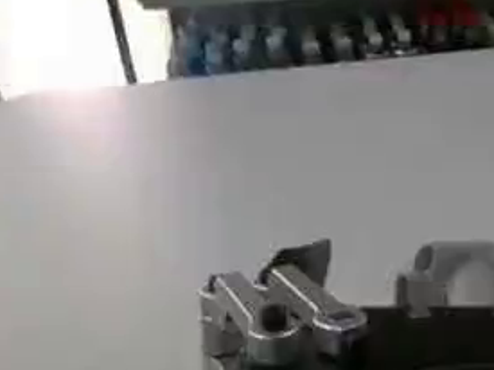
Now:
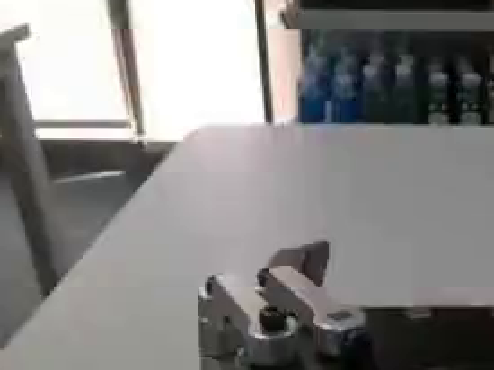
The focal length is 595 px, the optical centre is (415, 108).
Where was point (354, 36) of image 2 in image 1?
[223, 15]
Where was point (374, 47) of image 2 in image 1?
[244, 23]
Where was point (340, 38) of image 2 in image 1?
[209, 18]
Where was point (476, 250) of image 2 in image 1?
[290, 174]
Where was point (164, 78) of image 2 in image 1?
[27, 79]
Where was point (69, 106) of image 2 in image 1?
out of view
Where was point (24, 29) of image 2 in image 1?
out of view
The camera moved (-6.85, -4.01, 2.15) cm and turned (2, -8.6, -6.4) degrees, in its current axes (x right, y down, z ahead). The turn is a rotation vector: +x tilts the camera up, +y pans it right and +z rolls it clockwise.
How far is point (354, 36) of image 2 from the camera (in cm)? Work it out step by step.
Match in image 1: (223, 15)
Lens distortion: small
With the camera's turn undone = (223, 15) rotated by (-2, 8.6, 6.4) degrees = (328, 24)
Shift in x = 328 − 354 = -26 px
Pixels from centre = 328 − 415 = -87 px
Depth = (focal length × move right − pixels from centre × move ahead) / shift = (595 × (-6.85) − (-87) × 2.15) / (-26) = (-4075.75 − (-187.05)) / (-26) = -3888.7 / (-26) = 149.6 cm
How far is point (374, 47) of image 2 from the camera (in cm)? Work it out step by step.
Match in image 1: (244, 23)
Lens distortion: small
With the camera's turn undone = (244, 23) rotated by (-2, 8.6, 6.4) degrees = (347, 33)
Shift in x = 347 − 374 = -27 px
Pixels from centre = 347 − 415 = -68 px
Depth = (focal length × move right − pixels from centre × move ahead) / shift = (595 × (-6.85) − (-68) × 2.15) / (-27) = (-4075.75 − (-146.2)) / (-27) = -3929.55 / (-27) = 145.5 cm
